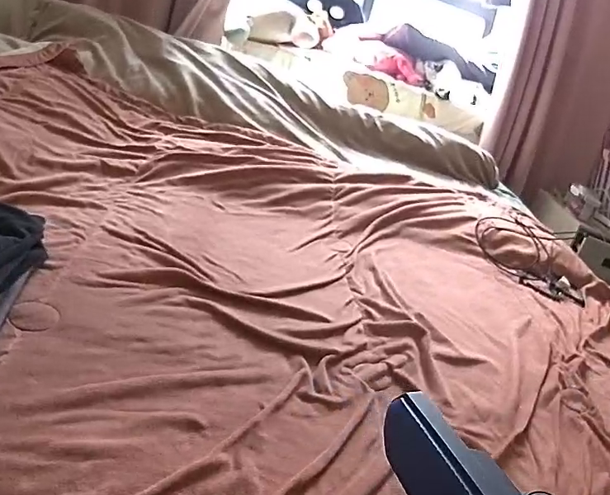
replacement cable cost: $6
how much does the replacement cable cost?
The replacement cable costs $6.
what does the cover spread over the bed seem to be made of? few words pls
soft, plush fabric
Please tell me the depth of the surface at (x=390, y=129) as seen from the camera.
About 149.6 cm.
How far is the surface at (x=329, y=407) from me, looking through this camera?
About 51.8 cm.
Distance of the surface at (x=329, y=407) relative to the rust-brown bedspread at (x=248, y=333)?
About 13.4 cm.
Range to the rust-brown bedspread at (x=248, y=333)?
About 58.4 cm.
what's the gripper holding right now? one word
nothing
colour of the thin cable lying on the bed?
black
